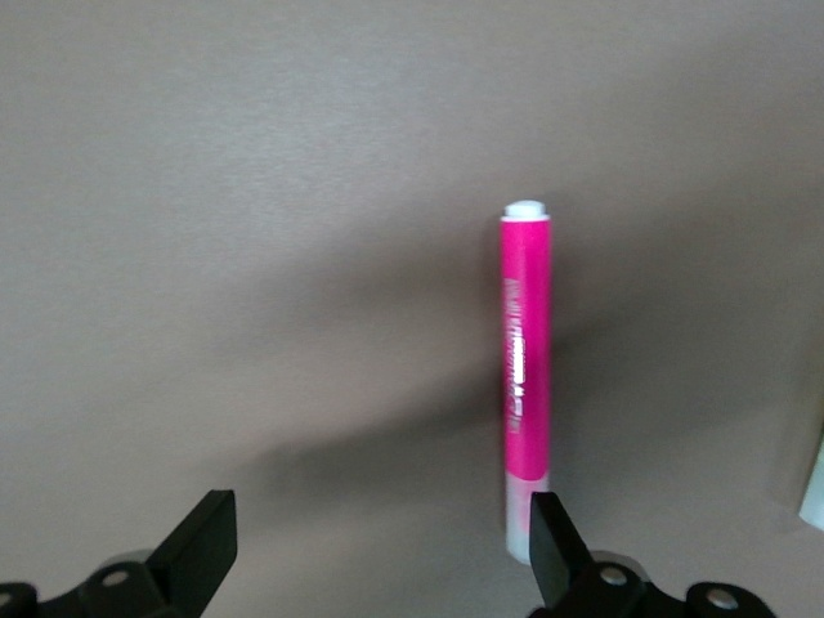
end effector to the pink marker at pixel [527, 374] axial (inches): 0.3
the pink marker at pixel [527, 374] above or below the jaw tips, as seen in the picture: above
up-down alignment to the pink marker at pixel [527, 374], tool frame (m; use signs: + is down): -0.042
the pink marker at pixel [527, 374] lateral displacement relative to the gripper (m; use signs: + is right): +0.048
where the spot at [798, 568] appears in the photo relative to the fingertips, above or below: below
